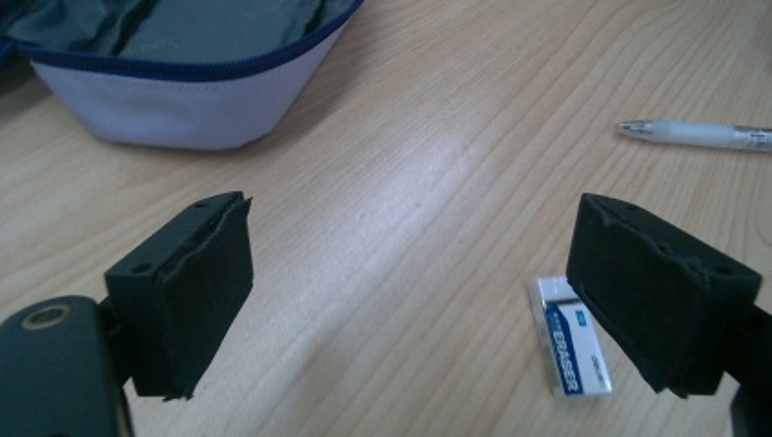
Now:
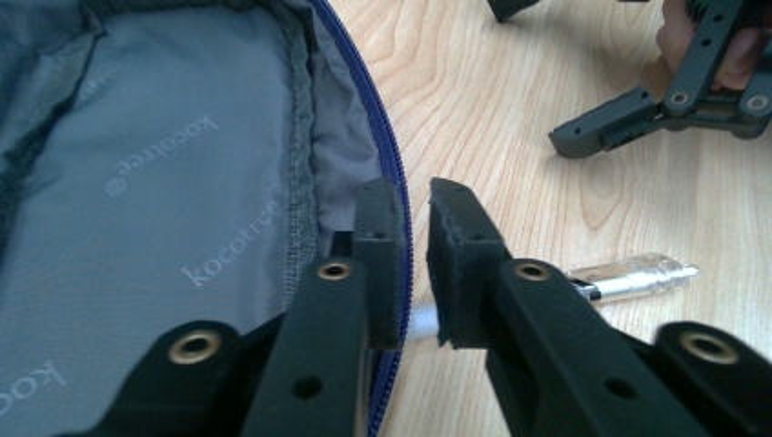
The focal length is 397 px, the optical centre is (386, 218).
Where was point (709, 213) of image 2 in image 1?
out of view
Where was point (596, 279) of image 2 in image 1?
out of view
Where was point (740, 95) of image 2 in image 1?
moved
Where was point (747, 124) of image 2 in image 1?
moved
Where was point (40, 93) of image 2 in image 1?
out of view
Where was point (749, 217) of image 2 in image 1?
out of view
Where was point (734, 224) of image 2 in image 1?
out of view
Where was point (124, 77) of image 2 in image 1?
out of view
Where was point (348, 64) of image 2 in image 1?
out of view
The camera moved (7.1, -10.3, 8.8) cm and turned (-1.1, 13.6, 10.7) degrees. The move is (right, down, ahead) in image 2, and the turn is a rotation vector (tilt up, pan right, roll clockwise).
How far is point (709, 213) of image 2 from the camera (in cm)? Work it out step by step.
Match in image 1: out of view, so can't triangulate
Depth ≈ 19.1 cm
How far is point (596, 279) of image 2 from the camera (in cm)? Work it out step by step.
Match in image 1: out of view, so can't triangulate
Depth ≈ 15.7 cm
